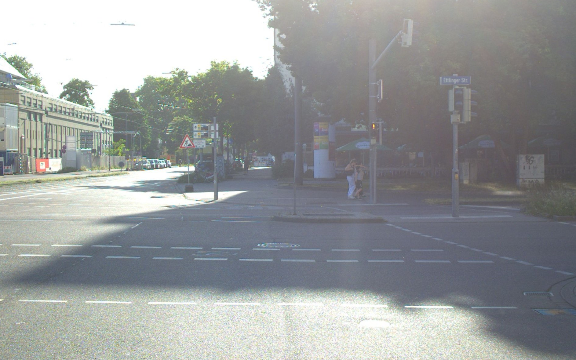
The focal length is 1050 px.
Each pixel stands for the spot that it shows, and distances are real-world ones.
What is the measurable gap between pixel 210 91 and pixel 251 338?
6774cm

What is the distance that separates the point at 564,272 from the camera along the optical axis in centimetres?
1511

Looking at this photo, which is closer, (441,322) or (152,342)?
(152,342)

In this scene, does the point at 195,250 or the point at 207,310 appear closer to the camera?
the point at 207,310

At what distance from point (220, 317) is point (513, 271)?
6.15m

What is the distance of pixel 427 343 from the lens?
9244mm

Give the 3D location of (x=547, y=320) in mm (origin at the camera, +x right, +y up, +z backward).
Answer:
(2666, -1430, -10746)

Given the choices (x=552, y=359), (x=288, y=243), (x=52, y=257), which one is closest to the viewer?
(x=552, y=359)

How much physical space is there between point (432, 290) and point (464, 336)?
338 cm

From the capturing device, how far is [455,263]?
16260mm

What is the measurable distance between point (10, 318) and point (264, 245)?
9.34m

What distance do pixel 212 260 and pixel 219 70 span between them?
2510 inches

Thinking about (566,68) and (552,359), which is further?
(566,68)

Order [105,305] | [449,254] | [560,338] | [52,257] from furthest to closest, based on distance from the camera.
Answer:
[449,254], [52,257], [105,305], [560,338]

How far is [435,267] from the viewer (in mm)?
15837

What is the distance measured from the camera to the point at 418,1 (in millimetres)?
45796

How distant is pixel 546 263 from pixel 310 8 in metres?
35.1

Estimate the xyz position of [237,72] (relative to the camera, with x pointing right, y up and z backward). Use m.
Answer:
(-3.69, 7.81, -76.25)

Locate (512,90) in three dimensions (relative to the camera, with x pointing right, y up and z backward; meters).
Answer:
(11.31, 4.46, -52.63)

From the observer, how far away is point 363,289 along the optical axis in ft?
42.7

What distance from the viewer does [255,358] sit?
8.40 m

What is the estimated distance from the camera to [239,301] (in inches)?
463

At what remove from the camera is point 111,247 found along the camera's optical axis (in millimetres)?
17963
